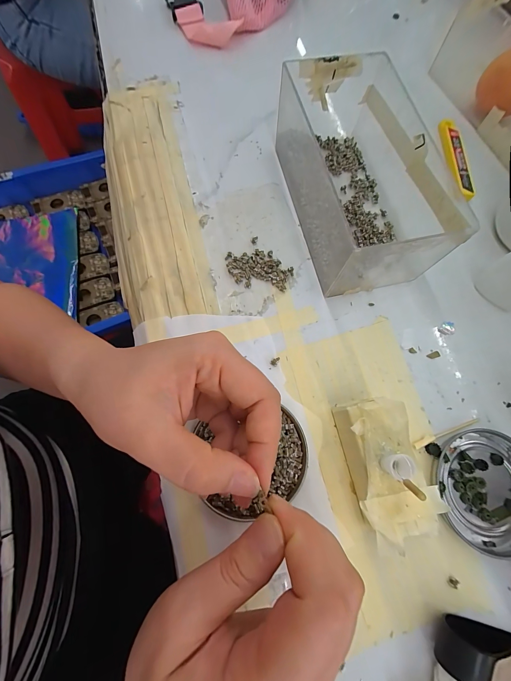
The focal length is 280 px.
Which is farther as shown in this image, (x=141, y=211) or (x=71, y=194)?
(x=71, y=194)

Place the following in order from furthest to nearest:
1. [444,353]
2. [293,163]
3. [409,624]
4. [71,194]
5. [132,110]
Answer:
1. [71,194]
2. [132,110]
3. [293,163]
4. [444,353]
5. [409,624]

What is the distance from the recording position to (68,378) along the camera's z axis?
0.158m

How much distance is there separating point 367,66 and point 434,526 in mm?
347

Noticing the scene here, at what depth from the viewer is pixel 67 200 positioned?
58.2 centimetres

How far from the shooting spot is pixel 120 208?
0.259 metres

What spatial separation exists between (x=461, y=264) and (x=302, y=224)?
150mm

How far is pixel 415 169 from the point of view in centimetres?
22.6

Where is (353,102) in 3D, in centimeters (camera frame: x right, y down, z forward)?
(9.1, -22.0, 26.4)

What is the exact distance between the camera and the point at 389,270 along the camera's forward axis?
25.1 centimetres

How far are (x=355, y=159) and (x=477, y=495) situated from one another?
307mm

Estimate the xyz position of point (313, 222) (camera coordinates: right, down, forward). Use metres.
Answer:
(0.052, -0.104, 0.251)

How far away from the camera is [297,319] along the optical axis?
237mm

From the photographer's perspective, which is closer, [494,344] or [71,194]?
[494,344]

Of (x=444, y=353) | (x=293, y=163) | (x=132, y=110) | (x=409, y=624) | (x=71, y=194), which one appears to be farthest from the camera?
(x=71, y=194)

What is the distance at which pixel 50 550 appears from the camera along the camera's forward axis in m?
0.245

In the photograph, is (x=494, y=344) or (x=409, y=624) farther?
(x=494, y=344)

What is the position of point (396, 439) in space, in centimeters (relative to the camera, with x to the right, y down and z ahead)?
(8.9, 6.2, 17.9)

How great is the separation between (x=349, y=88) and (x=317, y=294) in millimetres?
186

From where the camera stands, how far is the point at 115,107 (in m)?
0.295

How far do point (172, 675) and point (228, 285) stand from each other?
220 millimetres

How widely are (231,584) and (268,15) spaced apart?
0.546 metres

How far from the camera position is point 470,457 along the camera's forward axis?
8.27 inches
